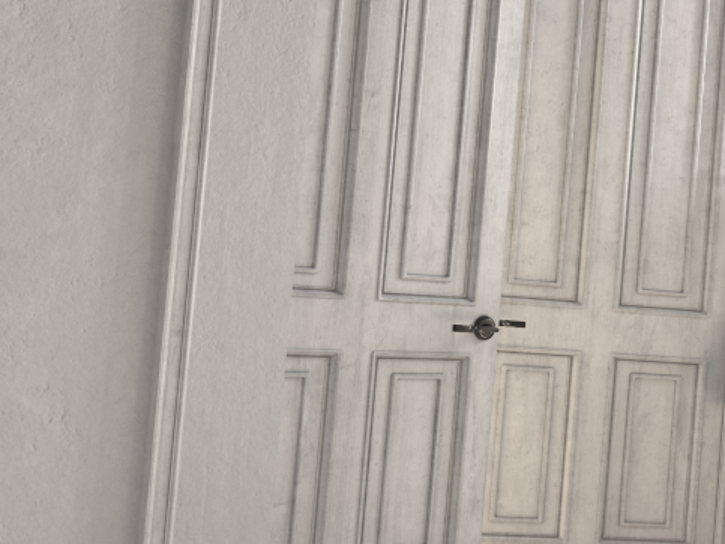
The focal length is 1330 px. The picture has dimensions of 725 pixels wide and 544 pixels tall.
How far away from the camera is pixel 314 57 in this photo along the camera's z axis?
3.97 metres

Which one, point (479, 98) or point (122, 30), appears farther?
point (479, 98)

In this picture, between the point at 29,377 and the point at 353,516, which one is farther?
the point at 353,516

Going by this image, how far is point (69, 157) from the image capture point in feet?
11.7

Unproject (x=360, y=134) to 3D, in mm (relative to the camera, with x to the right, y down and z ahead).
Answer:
(-4, -418, 4044)

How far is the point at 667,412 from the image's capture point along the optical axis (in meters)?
4.91

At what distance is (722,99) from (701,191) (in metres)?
0.35

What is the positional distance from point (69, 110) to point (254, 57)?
1.85 feet

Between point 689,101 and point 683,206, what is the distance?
1.30 ft

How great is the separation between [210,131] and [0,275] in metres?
0.70

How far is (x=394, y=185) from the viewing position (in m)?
4.14

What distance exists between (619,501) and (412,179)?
61.4 inches

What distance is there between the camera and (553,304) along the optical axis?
4808mm

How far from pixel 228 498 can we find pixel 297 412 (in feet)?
1.07

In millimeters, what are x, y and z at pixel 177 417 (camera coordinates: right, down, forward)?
(-507, 398, 3763)

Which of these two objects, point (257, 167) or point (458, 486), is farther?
point (458, 486)

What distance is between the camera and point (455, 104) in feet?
13.9

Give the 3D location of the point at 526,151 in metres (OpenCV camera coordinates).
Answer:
(0.60, -0.44, 4.80)

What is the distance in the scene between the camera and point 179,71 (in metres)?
3.71

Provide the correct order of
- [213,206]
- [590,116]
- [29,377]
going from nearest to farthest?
1. [29,377]
2. [213,206]
3. [590,116]

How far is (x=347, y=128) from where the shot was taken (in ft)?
13.2

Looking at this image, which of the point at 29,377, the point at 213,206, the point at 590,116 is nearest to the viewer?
the point at 29,377

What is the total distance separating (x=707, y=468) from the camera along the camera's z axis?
194 inches
